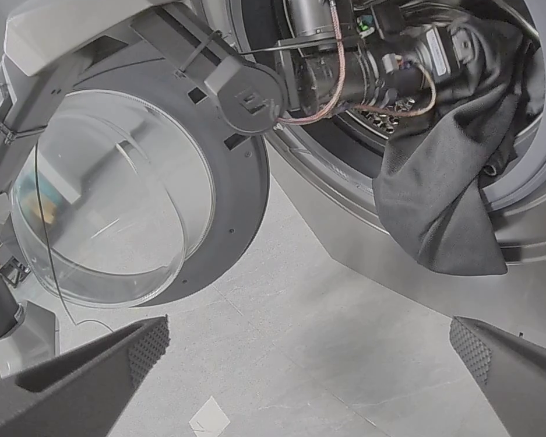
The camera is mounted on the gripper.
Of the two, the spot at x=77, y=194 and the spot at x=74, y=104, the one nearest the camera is the spot at x=74, y=104.
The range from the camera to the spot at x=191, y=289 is 51.7 centimetres.
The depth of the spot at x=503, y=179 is 19.7 centimetres.
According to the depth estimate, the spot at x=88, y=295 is 41.5 centimetres from the camera.
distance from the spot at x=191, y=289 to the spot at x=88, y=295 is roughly 16.7 centimetres
